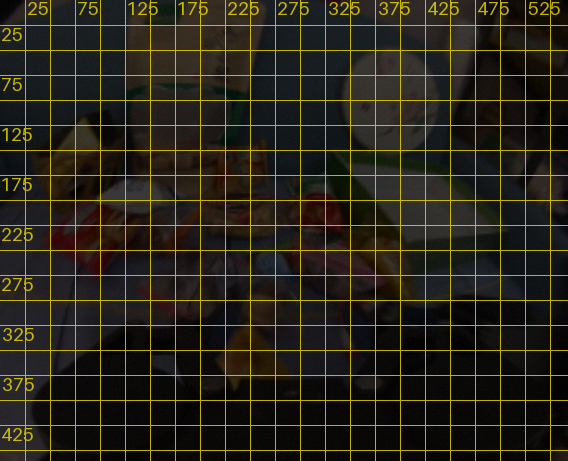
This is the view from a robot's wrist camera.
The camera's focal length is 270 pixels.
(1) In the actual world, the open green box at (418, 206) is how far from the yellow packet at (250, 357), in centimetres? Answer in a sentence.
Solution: The straight-line distance between the open green box at (418, 206) and the yellow packet at (250, 357) is 43.9 centimetres.
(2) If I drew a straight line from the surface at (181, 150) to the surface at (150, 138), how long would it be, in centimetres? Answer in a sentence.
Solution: A straight line from the surface at (181, 150) to the surface at (150, 138) would be 4.3 centimetres long.
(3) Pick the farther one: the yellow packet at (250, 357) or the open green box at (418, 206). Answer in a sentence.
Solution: Between the yellow packet at (250, 357) and the open green box at (418, 206), the one lying at greater depth is the open green box.
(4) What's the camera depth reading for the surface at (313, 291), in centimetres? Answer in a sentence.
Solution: The depth of the surface at (313, 291) is 26.4 centimetres.
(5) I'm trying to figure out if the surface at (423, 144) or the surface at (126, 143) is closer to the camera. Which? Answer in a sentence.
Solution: Depth-wise, of the surface at (423, 144) and the surface at (126, 143), the nearer is the surface at (126, 143).
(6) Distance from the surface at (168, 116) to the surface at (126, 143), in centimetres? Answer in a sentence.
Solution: The actual distance between the surface at (126, 143) and the surface at (168, 116) is close to 10.7 centimetres.
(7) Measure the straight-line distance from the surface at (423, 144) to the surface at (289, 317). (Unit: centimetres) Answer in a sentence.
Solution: The surface at (423, 144) and the surface at (289, 317) are 44.1 centimetres apart.
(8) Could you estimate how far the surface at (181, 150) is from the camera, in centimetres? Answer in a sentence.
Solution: The surface at (181, 150) is at a depth of 29.6 centimetres.
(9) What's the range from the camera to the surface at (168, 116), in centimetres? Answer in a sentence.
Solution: From where the picture was taken, the surface at (168, 116) is about 27.5 centimetres away.
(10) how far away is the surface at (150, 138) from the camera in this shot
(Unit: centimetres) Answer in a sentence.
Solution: The distance between the lens and the surface at (150, 138) is 28.0 centimetres.
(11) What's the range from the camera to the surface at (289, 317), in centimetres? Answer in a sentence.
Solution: The camera depth at the surface at (289, 317) is 23.1 centimetres.
